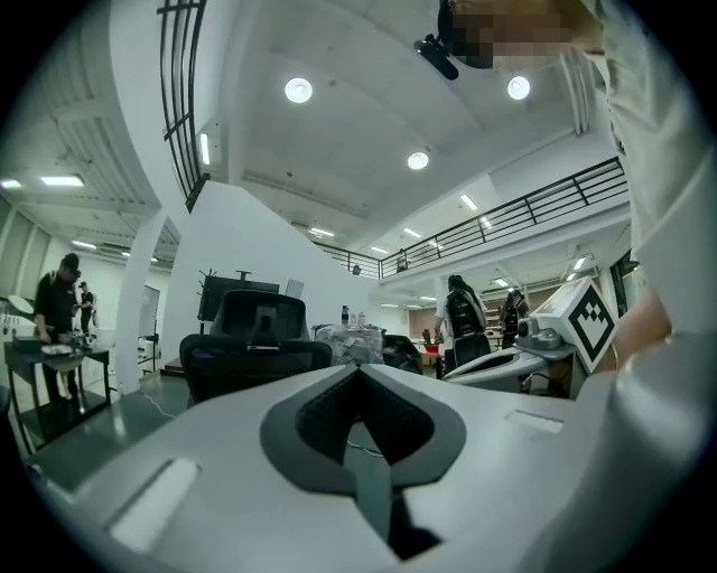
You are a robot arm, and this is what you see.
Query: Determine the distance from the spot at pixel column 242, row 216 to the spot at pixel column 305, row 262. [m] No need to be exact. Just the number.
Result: 1.5
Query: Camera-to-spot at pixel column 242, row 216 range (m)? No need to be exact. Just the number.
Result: 2.7
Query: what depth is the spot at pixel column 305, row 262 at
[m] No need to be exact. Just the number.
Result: 3.3
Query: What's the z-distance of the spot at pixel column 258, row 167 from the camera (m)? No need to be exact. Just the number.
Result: 4.8
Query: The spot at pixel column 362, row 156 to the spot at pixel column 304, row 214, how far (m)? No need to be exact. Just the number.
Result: 3.9
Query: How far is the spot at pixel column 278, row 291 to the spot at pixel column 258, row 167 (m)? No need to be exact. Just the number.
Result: 5.3
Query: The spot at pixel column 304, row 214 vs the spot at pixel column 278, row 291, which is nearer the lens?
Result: spot at pixel column 278, row 291
